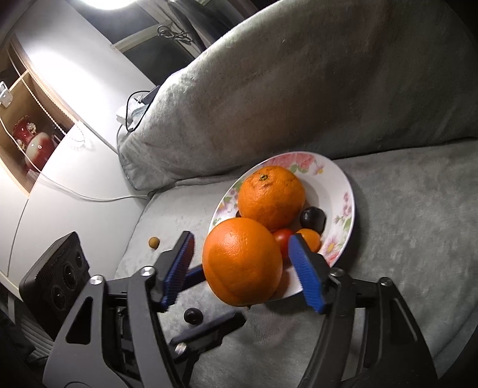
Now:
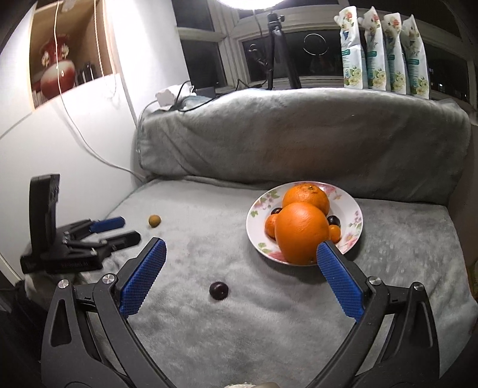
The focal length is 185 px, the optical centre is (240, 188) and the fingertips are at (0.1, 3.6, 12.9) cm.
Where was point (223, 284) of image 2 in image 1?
[196, 310]
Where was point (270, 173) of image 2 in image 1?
[232, 160]
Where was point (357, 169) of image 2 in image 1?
[341, 114]
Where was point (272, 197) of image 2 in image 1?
[238, 192]
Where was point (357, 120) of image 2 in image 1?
[298, 44]
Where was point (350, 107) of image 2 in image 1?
[275, 30]
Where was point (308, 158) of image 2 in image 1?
[260, 128]
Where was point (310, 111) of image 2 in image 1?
[226, 69]
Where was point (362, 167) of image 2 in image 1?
[347, 109]
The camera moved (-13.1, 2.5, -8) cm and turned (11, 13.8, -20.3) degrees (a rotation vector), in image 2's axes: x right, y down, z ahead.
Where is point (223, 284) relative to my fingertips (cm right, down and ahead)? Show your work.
In image 1: (196, 310)
Lens distortion: too large to triangulate
Depth ~ 21.1 cm
Right of the camera ~ -2.1 cm
Down from the camera ~ 12.3 cm
Offset = (right, down, depth) - fingertips = (-2.1, 12.3, 21.1) - (0.1, 3.6, 12.9) = (-2.2, 8.7, 8.2) cm
Between the fingers? no
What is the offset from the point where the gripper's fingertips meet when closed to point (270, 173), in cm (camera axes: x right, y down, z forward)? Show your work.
In image 1: (232, 160)
Lens distortion: small
With the camera's turn undone = (232, 160) rotated by (-11, -13.8, 20.3) degrees = (192, 186)
Disparity in x = 192 - 270 = -78 px
Pixels from centre = 192 - 240 = -48 px
Depth = (focal length * move right - pixels from centre * move ahead) / disparity = (185 * (-13.1) - (-48) * (-8)) / (-78) = (-2423.5 - 384) / (-78) = -2807.5 / (-78) = 36.0 cm
Right of the camera ~ 6.0 cm
Down from the camera ~ -3.0 cm
Offset = (right, down, depth) - fingertips = (6.0, -3.0, 36.0) - (0.1, 3.6, 12.9) = (5.9, -6.6, 23.1) cm
Between the fingers? no
